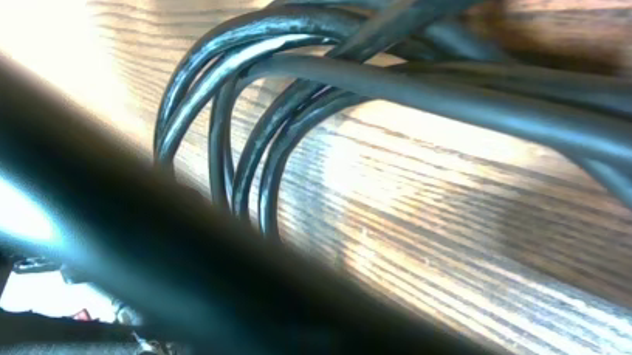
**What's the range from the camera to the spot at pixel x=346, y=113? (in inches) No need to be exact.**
roughly 5 in

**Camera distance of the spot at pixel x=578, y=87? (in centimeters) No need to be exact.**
roughly 7 cm

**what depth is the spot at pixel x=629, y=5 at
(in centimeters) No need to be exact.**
roughly 6 cm

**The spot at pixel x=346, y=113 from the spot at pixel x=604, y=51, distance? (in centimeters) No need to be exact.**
roughly 6 cm

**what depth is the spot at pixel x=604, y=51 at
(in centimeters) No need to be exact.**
roughly 7 cm

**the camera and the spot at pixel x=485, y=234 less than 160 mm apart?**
yes

